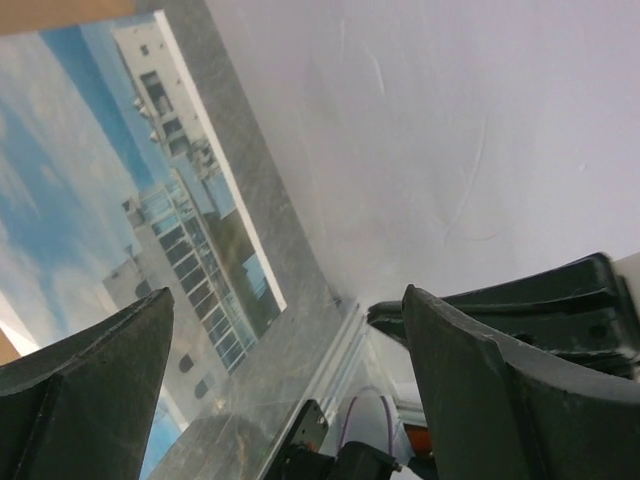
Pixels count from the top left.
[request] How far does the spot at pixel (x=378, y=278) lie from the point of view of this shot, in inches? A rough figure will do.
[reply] 29 in
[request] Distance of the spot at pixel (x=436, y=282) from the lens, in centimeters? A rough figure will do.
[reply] 70 cm
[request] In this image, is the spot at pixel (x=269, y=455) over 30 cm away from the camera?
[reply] Yes
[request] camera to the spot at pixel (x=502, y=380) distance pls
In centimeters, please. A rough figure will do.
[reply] 8 cm
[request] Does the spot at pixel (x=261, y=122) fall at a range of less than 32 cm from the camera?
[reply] No
